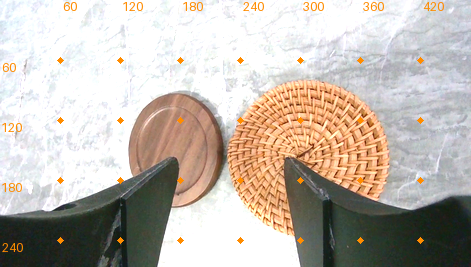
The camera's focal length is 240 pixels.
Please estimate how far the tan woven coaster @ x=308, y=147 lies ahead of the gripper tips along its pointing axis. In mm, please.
6
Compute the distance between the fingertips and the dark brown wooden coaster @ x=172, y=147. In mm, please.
65
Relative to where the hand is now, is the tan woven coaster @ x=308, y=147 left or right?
right
